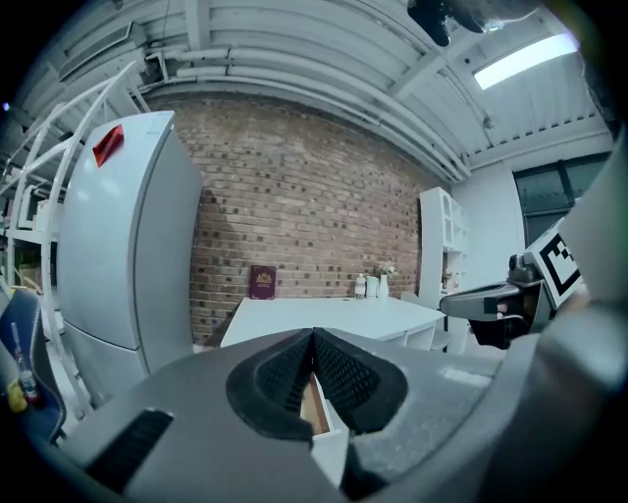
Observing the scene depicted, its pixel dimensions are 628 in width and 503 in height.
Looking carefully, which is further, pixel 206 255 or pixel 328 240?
pixel 328 240

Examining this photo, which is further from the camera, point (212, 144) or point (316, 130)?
point (316, 130)

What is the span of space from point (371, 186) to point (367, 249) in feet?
2.019

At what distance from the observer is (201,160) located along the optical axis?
0.822 meters

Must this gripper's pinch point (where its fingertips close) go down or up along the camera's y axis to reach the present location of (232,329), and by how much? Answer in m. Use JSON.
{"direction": "down", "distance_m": 0.238}

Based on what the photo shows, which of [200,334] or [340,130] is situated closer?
[200,334]

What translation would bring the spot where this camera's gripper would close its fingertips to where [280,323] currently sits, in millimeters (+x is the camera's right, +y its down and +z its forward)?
(-156, 256, 498)

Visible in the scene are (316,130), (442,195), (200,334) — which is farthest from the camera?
(442,195)

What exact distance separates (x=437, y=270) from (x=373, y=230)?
32.46 inches

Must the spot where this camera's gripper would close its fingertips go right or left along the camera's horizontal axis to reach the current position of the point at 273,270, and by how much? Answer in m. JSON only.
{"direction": "left", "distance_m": 0.273}

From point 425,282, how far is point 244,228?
1808 mm

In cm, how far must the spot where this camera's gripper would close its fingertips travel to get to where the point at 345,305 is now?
92.9

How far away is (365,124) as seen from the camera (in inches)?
51.12

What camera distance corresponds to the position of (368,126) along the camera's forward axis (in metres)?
1.315

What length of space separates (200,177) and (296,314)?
0.991 m

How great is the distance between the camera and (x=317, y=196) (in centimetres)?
111.6

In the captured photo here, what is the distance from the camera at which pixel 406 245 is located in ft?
4.798

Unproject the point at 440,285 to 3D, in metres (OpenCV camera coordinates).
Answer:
(1.278, 0.327, 1.226)

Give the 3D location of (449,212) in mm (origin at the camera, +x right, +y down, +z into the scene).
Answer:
(1576, -470, 1339)

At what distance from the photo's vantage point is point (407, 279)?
1467 mm

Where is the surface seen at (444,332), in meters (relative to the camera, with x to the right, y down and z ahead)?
(1.196, 0.731, 1.011)

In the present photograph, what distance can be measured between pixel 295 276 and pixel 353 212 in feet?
2.362

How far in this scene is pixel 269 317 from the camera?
65.7cm

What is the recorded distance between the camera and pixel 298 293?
41.45 inches

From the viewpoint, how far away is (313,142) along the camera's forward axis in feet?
3.660

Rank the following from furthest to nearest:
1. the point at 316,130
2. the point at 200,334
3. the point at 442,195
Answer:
1. the point at 442,195
2. the point at 316,130
3. the point at 200,334

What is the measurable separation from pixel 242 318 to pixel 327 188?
3.535ft
